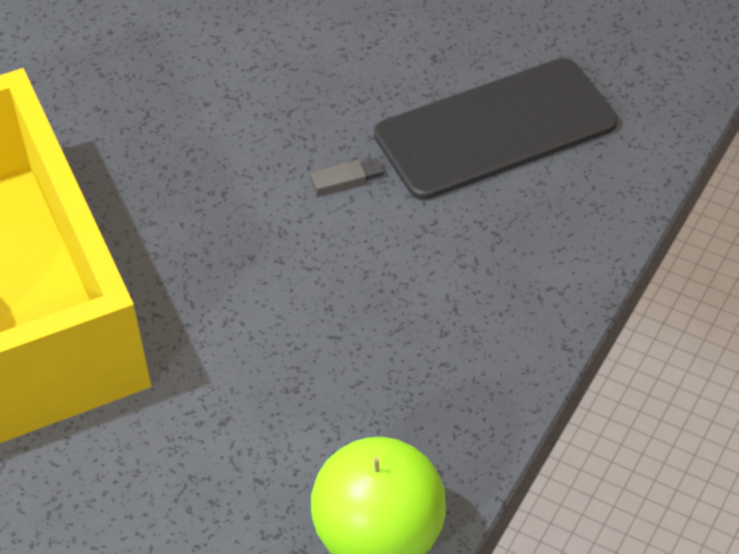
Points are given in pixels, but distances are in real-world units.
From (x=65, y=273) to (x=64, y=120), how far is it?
13.2 cm

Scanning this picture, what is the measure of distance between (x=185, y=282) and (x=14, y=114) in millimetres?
147

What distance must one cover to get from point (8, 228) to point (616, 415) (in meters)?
1.109

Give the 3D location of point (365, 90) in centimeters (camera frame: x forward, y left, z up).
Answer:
(110.5, 0.3, 12.1)

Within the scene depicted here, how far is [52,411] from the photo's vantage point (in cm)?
93.6

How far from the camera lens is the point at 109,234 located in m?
1.032

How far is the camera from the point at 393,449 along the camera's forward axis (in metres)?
0.856

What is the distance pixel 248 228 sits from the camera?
103.2cm

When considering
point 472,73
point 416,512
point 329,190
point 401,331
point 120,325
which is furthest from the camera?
point 472,73

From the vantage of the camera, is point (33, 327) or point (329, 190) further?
point (329, 190)

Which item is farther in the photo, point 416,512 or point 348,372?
point 348,372

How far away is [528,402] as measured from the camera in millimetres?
945

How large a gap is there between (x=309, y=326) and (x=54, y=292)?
15.3 cm

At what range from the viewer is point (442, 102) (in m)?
1.084

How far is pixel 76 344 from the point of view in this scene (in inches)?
35.61

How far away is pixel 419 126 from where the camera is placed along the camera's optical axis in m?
1.071

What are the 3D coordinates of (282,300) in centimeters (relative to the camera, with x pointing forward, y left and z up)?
(99.5, 5.1, -1.4)
